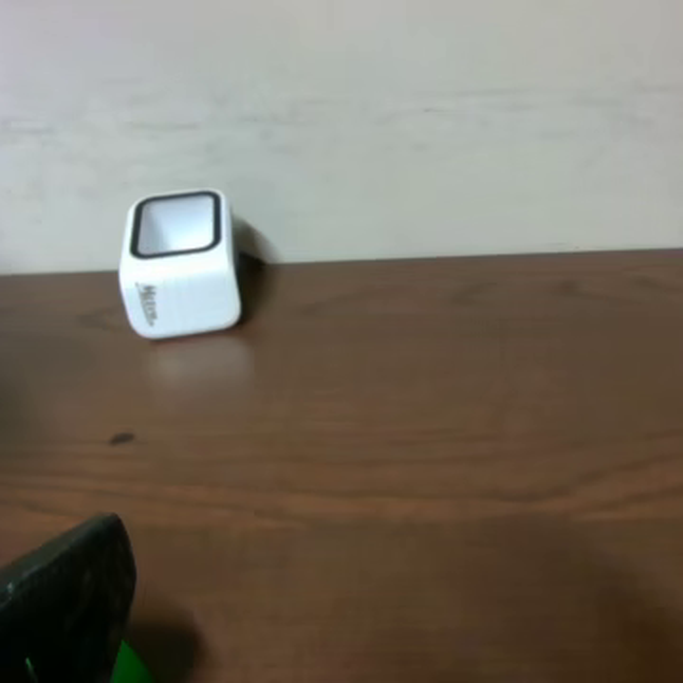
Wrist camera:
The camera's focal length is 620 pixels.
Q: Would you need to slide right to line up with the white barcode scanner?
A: No
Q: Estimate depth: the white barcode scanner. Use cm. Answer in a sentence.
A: Looking through the camera, the white barcode scanner is about 48.1 centimeters away.
